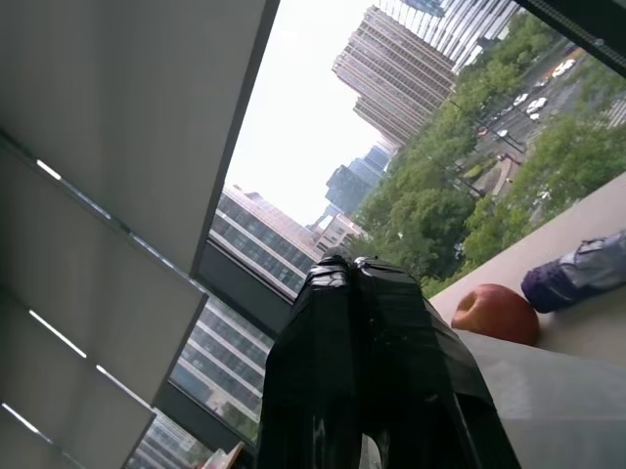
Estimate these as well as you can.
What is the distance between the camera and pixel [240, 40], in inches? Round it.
29 in
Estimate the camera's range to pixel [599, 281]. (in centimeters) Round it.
33 cm
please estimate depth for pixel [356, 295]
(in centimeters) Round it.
8 cm
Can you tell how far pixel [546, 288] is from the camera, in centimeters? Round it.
37 cm
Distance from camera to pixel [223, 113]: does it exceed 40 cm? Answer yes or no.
Yes
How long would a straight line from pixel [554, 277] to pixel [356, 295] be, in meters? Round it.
0.36 m
